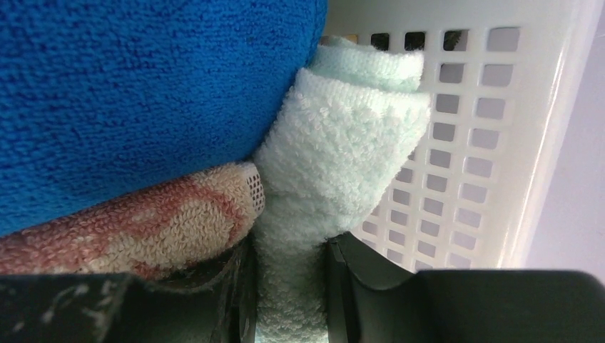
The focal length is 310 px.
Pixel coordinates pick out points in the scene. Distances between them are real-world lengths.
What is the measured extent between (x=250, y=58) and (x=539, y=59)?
84 mm

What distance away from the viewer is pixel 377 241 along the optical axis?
0.153m

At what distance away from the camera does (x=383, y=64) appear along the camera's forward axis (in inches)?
3.42

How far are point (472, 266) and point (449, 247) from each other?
11mm

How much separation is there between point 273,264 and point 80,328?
7.8 cm

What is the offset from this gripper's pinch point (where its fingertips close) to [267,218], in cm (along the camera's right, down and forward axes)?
(-0.7, -0.6, -5.0)

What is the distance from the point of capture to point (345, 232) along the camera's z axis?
4.21 inches

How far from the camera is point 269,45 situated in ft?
0.236

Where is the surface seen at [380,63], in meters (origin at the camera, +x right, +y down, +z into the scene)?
(0.022, -0.031, 0.087)

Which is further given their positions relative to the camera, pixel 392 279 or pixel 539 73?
pixel 539 73

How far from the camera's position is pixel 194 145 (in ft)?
0.231

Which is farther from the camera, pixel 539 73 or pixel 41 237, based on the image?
pixel 539 73

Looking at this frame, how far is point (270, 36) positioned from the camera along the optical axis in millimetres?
70

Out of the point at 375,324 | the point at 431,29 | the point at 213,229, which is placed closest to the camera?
the point at 375,324

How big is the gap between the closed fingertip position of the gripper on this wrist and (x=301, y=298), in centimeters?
4.6

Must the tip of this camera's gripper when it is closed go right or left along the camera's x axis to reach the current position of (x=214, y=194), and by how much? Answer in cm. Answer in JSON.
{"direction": "left", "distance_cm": 1.9}

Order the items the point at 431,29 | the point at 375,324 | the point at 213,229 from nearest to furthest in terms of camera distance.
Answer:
the point at 375,324 < the point at 213,229 < the point at 431,29

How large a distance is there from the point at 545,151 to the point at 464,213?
0.114ft

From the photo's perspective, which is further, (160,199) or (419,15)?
(419,15)

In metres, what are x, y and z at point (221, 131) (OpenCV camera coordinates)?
(-0.020, -0.010, 0.074)

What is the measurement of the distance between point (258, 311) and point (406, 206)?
7.5 cm

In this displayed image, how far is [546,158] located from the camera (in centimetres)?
10.0

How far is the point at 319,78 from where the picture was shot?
83 mm

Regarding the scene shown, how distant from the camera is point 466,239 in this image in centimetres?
12.3

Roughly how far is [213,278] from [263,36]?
0.181 feet

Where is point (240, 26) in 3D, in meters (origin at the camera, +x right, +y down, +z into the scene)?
(-0.013, -0.031, 0.064)

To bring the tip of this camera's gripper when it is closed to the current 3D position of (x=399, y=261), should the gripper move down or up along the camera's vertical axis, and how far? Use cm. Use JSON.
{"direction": "down", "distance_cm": 2.2}
